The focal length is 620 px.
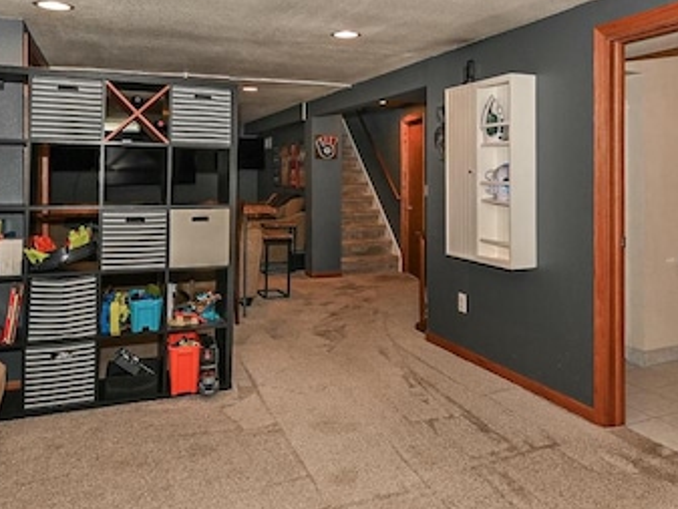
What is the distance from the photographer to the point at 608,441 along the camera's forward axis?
3112mm

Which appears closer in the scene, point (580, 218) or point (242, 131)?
point (580, 218)

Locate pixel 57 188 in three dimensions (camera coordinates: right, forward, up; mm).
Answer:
(-2258, 5013, 546)

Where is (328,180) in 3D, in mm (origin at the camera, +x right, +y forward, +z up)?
(-123, 7867, 966)

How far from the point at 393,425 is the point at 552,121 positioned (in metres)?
1.92

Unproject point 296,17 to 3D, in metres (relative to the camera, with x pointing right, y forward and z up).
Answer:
(-0.25, 3.52, 1.40)

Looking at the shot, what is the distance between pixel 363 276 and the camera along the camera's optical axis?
8.04 metres

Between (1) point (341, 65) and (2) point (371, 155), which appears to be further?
(2) point (371, 155)

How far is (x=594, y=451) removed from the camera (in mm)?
3001

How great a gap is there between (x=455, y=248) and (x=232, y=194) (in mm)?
1543

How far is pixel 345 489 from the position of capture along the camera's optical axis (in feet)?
8.78

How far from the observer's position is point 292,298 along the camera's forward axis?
22.1 ft

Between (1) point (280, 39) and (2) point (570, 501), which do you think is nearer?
(2) point (570, 501)

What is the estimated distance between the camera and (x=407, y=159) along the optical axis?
8209 mm

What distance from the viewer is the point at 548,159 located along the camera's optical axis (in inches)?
141

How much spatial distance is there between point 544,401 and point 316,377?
1419 millimetres

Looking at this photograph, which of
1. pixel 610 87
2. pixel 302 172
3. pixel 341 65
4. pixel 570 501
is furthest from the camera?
pixel 302 172

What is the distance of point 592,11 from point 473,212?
140 cm

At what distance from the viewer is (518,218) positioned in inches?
144

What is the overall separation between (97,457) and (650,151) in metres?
3.92

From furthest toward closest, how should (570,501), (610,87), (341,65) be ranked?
(341,65) → (610,87) → (570,501)

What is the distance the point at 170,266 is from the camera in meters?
3.79

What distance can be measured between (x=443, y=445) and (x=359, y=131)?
21.5ft
